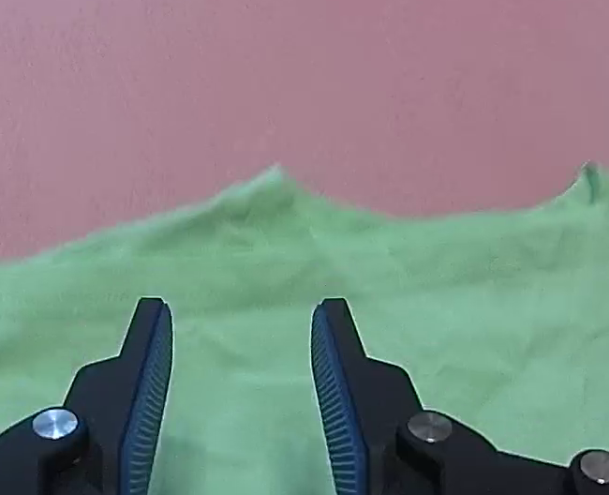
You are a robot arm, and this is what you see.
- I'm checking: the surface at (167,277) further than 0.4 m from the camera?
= Nope.
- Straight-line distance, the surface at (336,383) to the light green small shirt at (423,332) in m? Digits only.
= 0.117
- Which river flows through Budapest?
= The Danube
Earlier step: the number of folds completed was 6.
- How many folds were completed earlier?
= 6 folds
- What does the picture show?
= A two-fingered gripper is held open over a piece of cloth on a plain surface.
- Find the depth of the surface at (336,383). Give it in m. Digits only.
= 0.096
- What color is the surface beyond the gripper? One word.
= Pink
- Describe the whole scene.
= A light green cloth covers the lower part of the view, with a pink surface above it. The cloth has an uneven edge with a raised peak near the middle and a small fold at the right. Two black gripper fingers with ridged blue inner pads reach in from the bottom.
